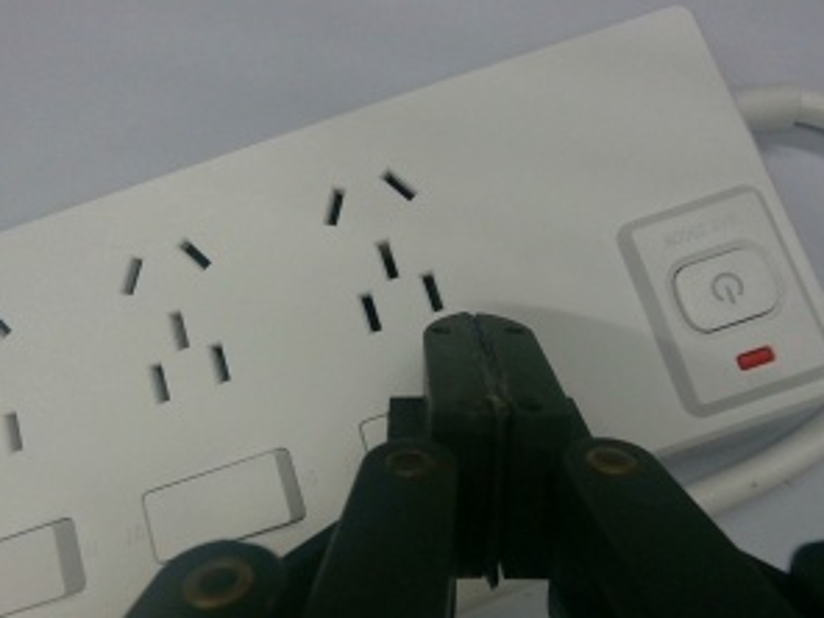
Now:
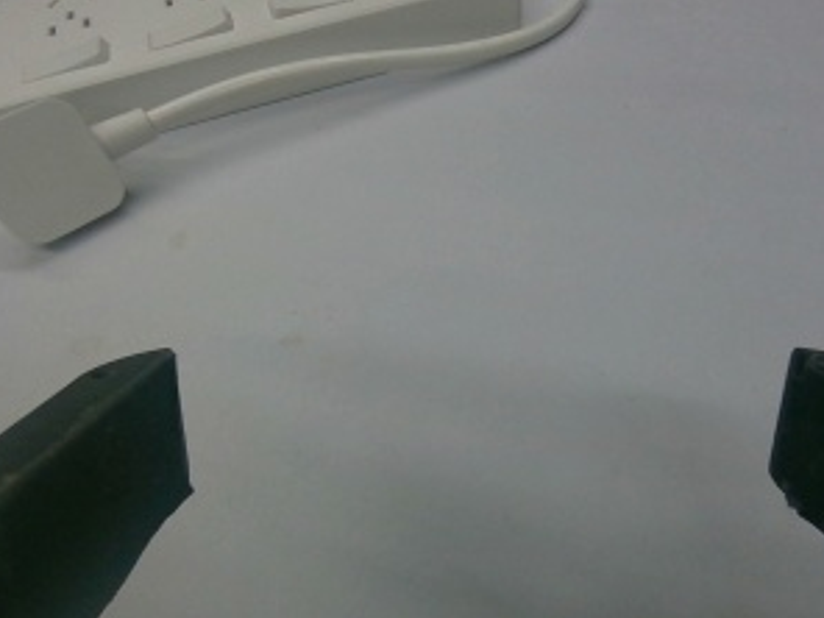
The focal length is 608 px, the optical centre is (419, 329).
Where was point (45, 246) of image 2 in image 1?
out of view
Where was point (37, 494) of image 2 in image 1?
on the gripper
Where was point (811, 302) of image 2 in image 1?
out of view
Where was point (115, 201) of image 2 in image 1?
out of view
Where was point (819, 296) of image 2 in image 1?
out of view
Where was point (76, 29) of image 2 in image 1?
out of view
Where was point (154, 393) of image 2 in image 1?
on the gripper
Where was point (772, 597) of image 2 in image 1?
out of view
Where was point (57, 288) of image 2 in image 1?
out of view
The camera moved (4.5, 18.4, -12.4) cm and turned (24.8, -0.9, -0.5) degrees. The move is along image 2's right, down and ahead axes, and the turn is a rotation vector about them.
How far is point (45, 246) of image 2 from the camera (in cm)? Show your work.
Same point in image 1: out of view, so can't triangulate
Estimated depth ~ 19.3 cm
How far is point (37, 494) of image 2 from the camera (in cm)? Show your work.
Same point in image 1: it moves with the camera, so can't triangulate
Estimated depth ~ 6.1 cm
